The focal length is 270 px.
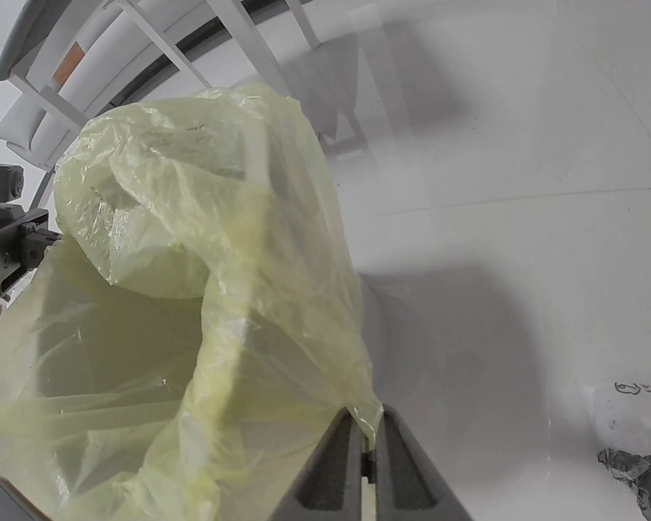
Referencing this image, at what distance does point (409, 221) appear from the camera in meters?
0.310

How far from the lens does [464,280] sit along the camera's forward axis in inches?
10.17

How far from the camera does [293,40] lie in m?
0.665

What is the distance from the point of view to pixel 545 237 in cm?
23.2

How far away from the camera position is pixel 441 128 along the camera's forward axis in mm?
339

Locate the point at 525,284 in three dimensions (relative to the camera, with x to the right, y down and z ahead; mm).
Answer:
(202, 24, 228)

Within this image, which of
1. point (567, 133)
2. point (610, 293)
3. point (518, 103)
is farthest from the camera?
point (518, 103)

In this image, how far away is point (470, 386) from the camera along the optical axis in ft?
0.723

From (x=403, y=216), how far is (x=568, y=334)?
0.742ft

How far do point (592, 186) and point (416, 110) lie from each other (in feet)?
0.893

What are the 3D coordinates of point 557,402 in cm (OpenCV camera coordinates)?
(21.4, 13.5, 17.5)

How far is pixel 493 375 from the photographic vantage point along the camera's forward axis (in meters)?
0.214

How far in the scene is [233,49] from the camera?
0.868m

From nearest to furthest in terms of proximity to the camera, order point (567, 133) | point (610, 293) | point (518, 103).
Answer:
point (610, 293)
point (567, 133)
point (518, 103)

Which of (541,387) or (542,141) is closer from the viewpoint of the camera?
(541,387)

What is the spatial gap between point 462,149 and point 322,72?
385 mm

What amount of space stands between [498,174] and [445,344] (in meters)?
0.214

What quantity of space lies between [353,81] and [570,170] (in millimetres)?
408

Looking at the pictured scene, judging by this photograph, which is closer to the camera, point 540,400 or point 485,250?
point 540,400

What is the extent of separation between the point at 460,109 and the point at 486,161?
0.108 m

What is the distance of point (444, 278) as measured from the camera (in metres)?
0.269

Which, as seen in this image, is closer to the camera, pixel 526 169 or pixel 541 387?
pixel 541 387

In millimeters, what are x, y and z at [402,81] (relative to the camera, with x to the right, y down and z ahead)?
(125, -315, 409)
